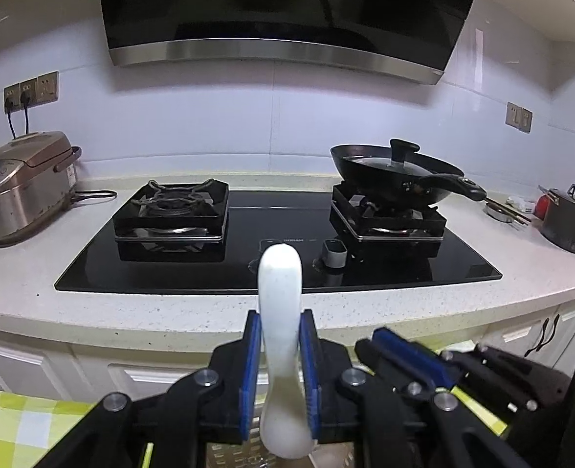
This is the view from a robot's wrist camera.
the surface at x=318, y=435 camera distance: 66 mm
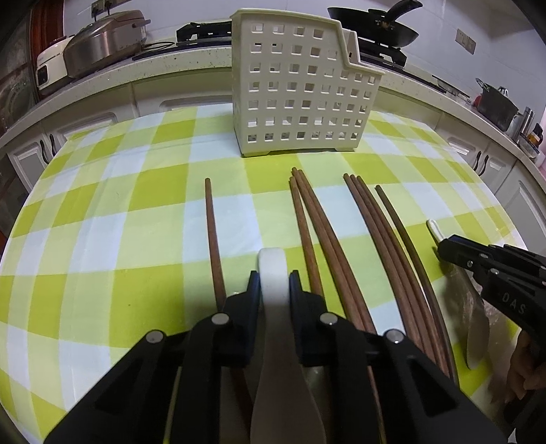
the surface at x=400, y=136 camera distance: 307 mm
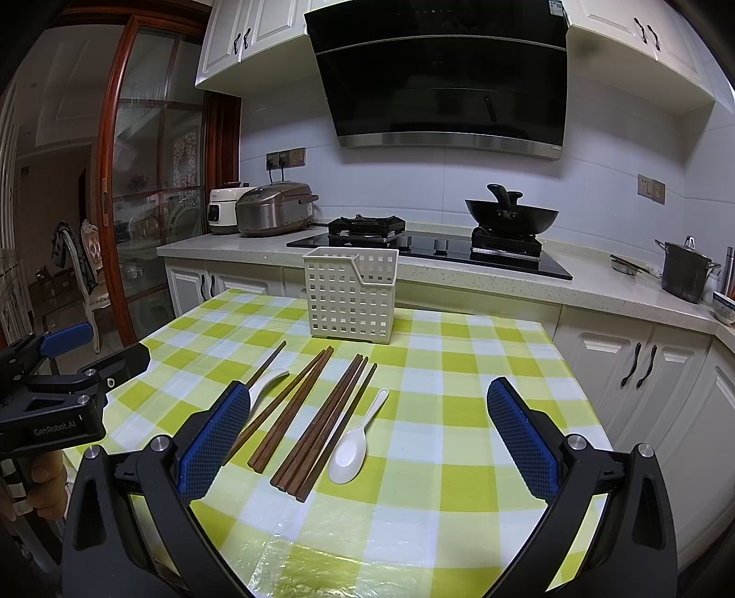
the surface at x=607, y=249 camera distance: 863 mm
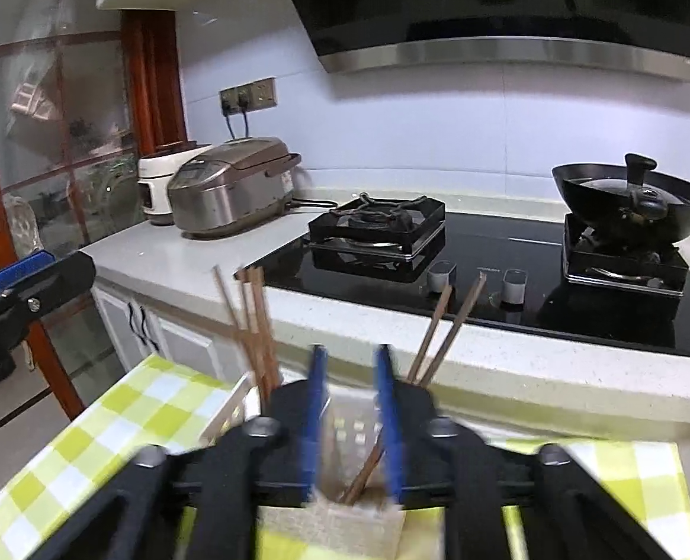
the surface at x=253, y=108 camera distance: 1082 mm
